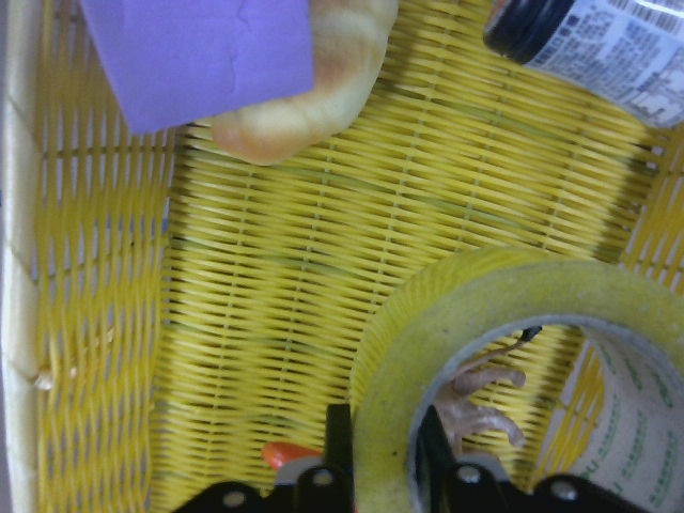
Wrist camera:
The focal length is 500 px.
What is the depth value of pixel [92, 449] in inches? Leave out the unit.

8.8

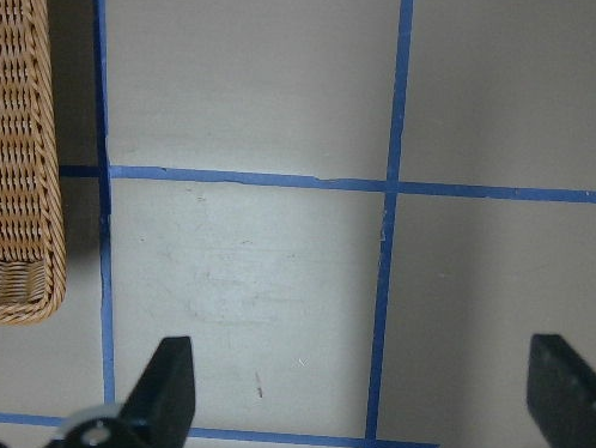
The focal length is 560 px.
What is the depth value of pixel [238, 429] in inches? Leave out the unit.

20.1

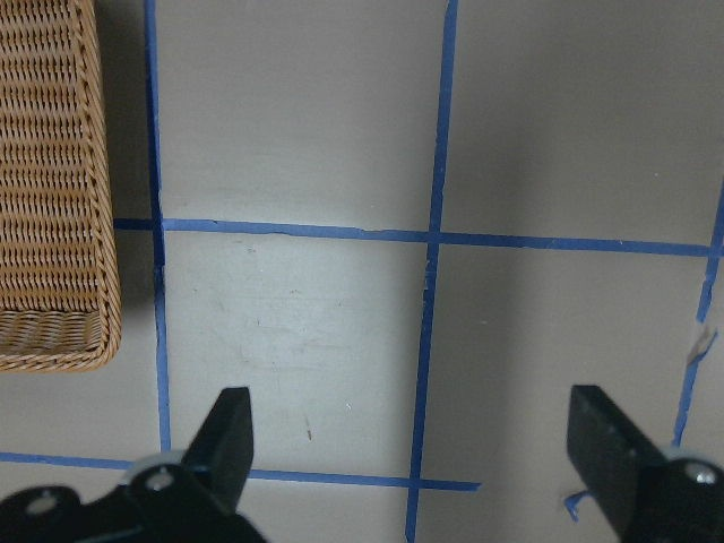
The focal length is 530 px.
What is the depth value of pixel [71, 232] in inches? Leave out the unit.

17.2

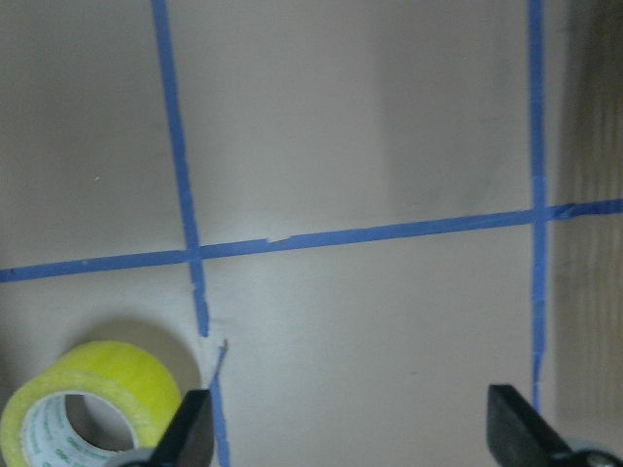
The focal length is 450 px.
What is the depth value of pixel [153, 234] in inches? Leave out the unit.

12.5

